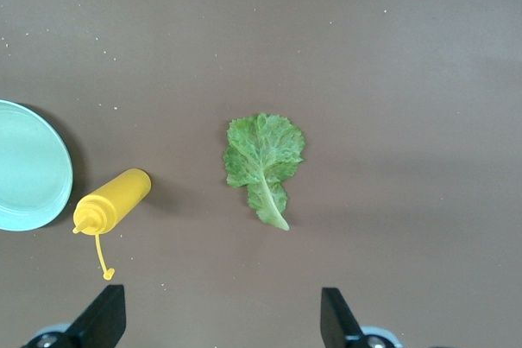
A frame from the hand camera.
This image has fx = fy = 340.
Q: Depth to the green lettuce leaf, please. In cm, please.
A: 47.5 centimetres
Q: how far r the fingers from the yellow squeeze bottle
In cm, please.
A: 25.5 centimetres
Q: Determine the left-right offset of the green lettuce leaf from the fingertips. In cm, please.
A: Right: 3.3 centimetres
Q: In the eye-in-hand camera, how far vertically is the green lettuce leaf from the gripper's approach line (cm)?
A: Up: 4.7 centimetres
